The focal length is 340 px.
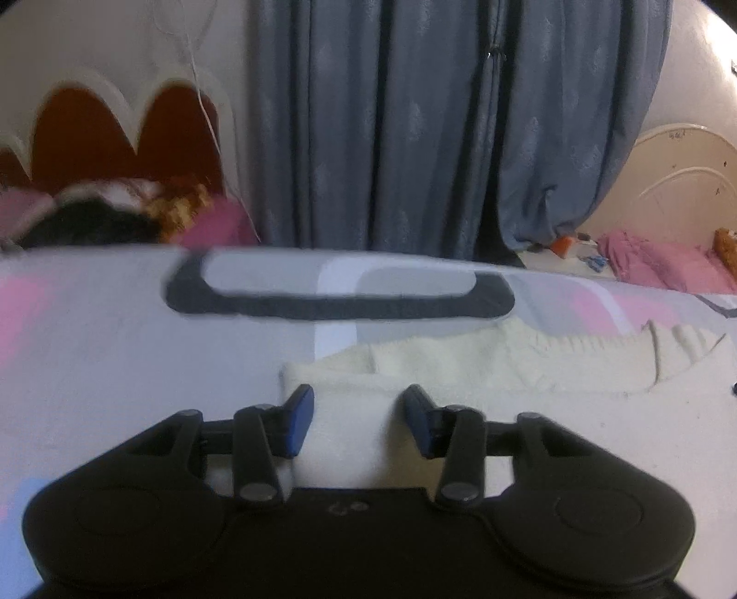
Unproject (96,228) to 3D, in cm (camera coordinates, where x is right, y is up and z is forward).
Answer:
(-54.6, 18.2, 54.0)

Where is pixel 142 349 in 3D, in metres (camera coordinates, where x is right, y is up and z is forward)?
(-0.129, -0.020, 0.173)

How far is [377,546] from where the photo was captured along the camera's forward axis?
4.8 cm

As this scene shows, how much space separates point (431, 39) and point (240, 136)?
650mm

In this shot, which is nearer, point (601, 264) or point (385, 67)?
point (385, 67)

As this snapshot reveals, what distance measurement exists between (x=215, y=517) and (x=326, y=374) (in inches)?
4.64

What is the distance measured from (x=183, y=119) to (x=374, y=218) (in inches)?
28.09

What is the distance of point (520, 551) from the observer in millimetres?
42

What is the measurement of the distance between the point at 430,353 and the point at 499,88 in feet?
3.35

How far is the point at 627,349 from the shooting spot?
19.5 cm

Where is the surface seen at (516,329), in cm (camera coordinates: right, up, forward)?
(10.0, -0.9, 20.1)

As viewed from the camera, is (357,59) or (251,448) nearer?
(251,448)

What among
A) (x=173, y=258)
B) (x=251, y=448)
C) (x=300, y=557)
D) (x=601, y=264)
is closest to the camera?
(x=300, y=557)

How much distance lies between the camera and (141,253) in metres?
0.24

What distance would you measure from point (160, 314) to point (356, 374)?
0.13 meters

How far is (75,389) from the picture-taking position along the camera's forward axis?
0.14m

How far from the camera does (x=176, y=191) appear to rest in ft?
2.87

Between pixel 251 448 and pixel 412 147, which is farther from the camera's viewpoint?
pixel 412 147

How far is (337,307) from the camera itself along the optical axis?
210 mm

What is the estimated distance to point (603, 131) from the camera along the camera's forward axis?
79.4 cm

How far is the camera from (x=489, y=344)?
19.1cm

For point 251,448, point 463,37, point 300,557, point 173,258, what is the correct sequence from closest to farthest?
point 300,557
point 251,448
point 173,258
point 463,37

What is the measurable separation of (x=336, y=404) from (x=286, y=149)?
3.138 ft
